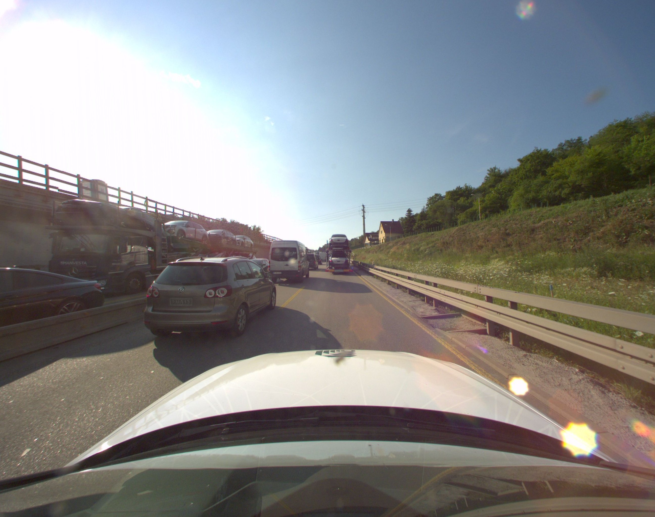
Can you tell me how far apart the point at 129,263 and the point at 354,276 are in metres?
14.4

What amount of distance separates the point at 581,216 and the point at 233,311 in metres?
23.7

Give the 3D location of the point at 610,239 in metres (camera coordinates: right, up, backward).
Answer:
(15.69, 0.98, -13.83)

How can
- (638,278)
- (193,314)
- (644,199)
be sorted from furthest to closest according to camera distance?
(644,199)
(638,278)
(193,314)

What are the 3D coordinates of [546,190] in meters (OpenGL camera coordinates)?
(32.14, 9.91, -36.75)

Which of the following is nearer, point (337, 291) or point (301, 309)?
point (301, 309)

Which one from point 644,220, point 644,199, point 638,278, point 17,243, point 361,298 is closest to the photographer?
point 361,298

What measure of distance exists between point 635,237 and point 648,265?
4.02 meters

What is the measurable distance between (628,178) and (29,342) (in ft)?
176

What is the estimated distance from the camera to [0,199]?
37.3ft

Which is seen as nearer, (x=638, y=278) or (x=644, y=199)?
(x=638, y=278)

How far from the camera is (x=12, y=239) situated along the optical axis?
496 inches

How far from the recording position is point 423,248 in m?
36.0

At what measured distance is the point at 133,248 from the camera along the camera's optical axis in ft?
35.3

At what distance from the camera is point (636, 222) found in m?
14.3

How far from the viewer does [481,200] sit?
51.2 m

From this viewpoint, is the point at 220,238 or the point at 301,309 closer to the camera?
the point at 301,309

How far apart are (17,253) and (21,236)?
0.88 meters

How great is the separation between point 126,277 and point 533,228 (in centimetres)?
2854

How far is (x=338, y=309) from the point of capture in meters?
7.42

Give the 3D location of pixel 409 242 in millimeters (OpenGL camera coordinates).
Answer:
(14872, 2714, -47150)

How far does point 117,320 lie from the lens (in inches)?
223

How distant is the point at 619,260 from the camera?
38.5ft
